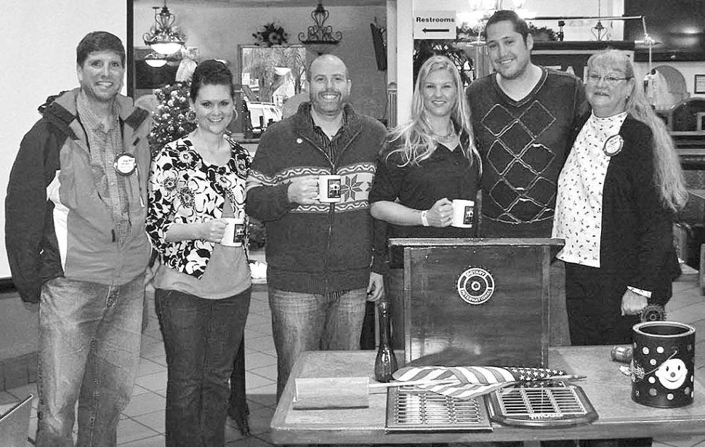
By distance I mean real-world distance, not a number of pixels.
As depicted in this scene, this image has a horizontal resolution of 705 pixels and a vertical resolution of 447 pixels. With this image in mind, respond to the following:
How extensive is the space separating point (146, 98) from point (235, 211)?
1428mm

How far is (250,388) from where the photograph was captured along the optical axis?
5.37m

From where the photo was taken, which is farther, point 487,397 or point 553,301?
point 553,301

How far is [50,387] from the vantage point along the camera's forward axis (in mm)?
3270

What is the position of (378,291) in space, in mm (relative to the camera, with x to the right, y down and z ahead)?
(101, 266, 3623)

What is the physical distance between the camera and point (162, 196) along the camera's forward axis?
3281 millimetres

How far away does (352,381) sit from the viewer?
235 centimetres

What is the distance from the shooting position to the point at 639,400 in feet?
7.41

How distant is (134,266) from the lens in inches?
134

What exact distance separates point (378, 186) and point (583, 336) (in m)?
0.92

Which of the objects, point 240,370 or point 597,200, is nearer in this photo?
point 597,200

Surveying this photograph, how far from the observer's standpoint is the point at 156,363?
5.93 meters

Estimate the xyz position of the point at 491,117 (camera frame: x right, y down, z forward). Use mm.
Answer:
(533, -407, 3531)

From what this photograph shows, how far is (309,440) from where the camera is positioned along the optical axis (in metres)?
2.14

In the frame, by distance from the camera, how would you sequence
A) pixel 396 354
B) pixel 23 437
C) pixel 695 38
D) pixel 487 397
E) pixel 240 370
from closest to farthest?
pixel 23 437, pixel 487 397, pixel 396 354, pixel 240 370, pixel 695 38

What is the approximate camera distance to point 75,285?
3.25 metres

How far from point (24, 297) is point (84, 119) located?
2.21 feet

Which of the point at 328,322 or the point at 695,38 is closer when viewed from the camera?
the point at 328,322

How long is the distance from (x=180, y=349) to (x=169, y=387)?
0.19m

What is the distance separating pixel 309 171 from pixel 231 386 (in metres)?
1.44

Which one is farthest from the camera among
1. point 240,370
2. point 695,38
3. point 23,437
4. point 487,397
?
point 695,38

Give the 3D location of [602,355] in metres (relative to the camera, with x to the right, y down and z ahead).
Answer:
(0.73, 0.39, 2.70)

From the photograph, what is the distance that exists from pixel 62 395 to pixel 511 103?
1968 mm
